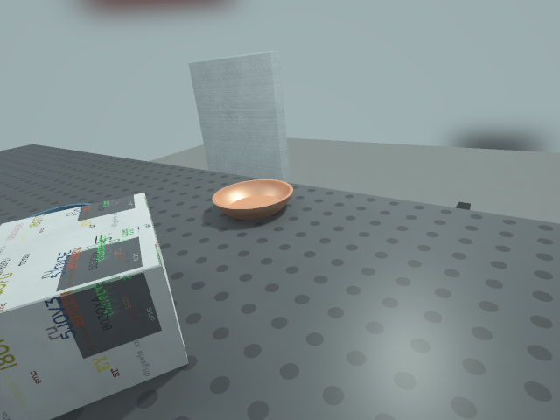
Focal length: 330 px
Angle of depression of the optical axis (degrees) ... 24
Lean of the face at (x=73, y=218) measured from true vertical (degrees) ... 90
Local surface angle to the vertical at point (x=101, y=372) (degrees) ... 0
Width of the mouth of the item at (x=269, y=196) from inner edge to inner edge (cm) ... 10.4
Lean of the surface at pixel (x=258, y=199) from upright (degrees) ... 88
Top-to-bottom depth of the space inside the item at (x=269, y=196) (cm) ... 1.9
